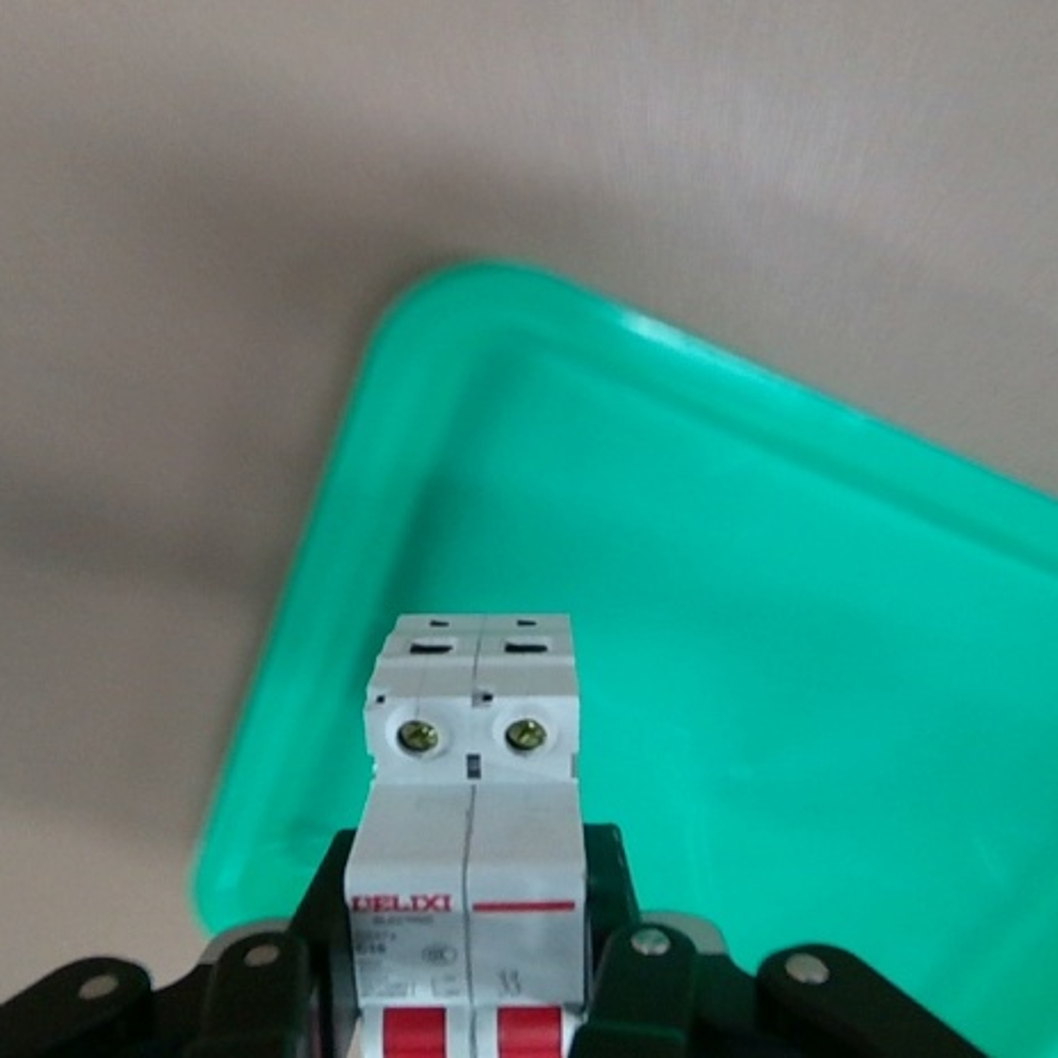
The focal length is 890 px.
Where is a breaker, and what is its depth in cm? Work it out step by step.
Pixel: (466, 867)
Endpoints: (351, 853), (581, 848)
Apparent size = √((581 − 351)² + (853 − 848)²) = 230 px
Real size ≈ 3.5 cm
Distance from the camera = focal length × real size ÷ apparent size = 890 × 3.5 ÷ 230 = 13.5 cm
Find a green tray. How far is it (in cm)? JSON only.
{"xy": [922, 719], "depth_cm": 30.0}
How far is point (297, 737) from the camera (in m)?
0.282
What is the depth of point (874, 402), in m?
0.259
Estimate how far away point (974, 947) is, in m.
0.341
